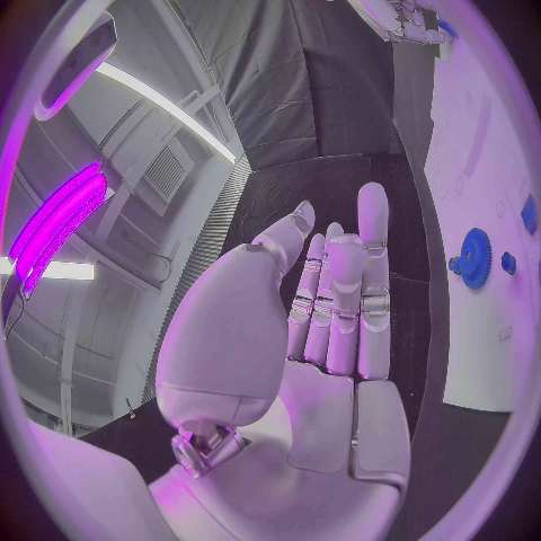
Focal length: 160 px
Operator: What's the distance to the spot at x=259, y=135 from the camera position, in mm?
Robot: 1081 millimeters
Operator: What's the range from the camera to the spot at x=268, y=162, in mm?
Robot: 1232 millimeters
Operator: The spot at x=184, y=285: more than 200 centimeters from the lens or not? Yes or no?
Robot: No
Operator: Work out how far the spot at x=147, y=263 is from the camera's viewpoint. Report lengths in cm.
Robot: 142.0 centimeters
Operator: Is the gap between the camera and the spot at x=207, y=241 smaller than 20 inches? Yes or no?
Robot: No
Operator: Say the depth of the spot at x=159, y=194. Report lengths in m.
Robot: 1.414 meters
